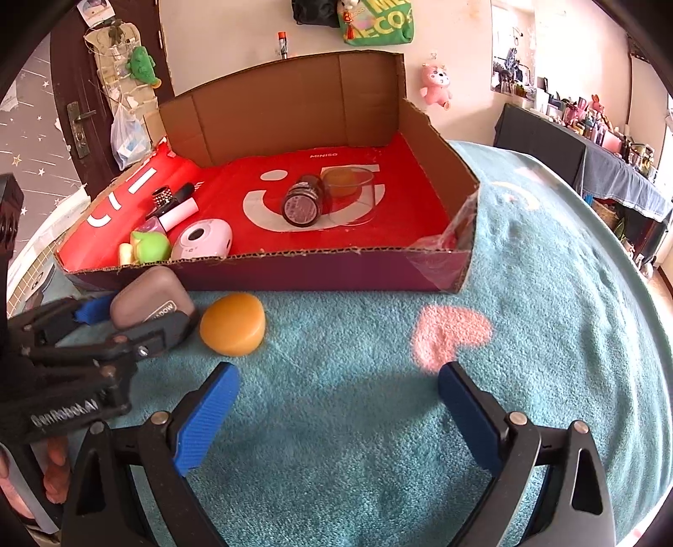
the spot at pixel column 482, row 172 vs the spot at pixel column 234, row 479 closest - The spot at pixel column 234, row 479
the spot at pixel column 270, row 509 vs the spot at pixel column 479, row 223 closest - The spot at pixel column 270, row 509
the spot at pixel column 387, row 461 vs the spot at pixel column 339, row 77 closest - The spot at pixel column 387, row 461
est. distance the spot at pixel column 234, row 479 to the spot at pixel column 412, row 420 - 0.09 m
